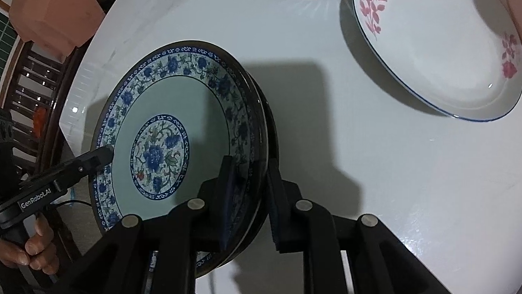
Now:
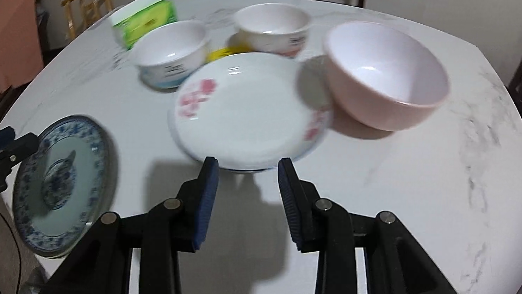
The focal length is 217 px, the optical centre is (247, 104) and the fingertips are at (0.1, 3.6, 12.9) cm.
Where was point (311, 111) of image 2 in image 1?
[498, 38]
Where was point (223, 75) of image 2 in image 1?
out of view
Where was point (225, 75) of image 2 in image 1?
out of view
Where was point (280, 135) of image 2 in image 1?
[478, 65]
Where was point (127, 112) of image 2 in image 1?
[262, 30]
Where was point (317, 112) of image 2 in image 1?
[504, 41]
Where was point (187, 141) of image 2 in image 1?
[391, 67]
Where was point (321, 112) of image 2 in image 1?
[511, 44]
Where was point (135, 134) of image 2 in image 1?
[290, 60]
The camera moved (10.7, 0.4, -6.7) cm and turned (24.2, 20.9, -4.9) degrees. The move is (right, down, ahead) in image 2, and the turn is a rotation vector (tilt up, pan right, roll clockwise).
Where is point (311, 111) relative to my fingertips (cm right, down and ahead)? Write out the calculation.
In image 1: (498, 38)
Lens distortion: too large to triangulate
Depth ≈ 22.9 cm
Right of the camera ≈ 7.0 cm
Down from the camera ≈ 0.7 cm
Offset = (right, down, depth) - fingertips = (7.0, 0.7, 22.9) - (0.1, 3.6, 12.9) = (6.9, -2.9, 10.0) cm
If I closed now, would that point be between the fingertips? no
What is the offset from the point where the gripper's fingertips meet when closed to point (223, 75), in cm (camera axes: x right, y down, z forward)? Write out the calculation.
In image 1: out of view, so can't triangulate
Depth ≈ 27.6 cm
Right of the camera = (x - centre x) · depth / focal length = (223 - 247) · 27.6 / 217 = -3.1 cm
Down from the camera = (y - centre y) · depth / focal length = (75 - 104) · 27.6 / 217 = -3.7 cm
Offset = (right, down, depth) - fingertips = (-3.1, -3.7, 27.6) - (0.1, 3.6, 12.9) = (-3.2, -7.3, 14.7) cm
If I closed now, would that point be between the fingertips? no
